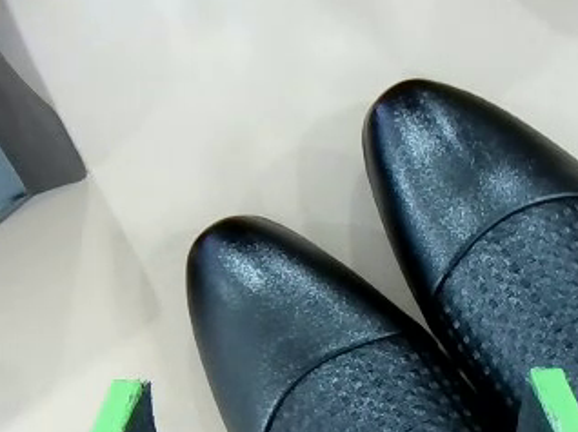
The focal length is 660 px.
**I need the actual distance from the shoes at (489, 255) to the point at (438, 383), not the on-screen one. I need it in mm.**
44

**Tell me the distance from the viewpoint to the shoes at (489, 255). I need it in mm.**
202

**What is the depth value of the point at (46, 416) in mm?**
278

